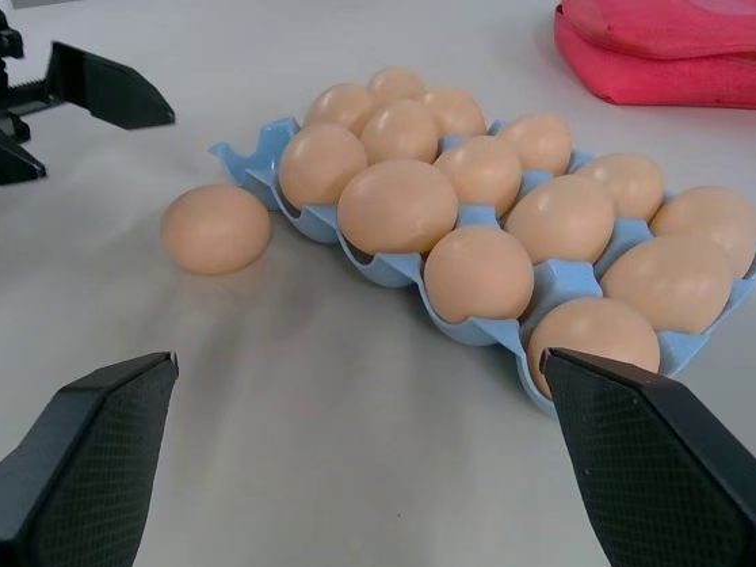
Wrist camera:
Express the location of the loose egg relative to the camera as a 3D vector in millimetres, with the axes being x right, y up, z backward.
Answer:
(-54, 44, -242)
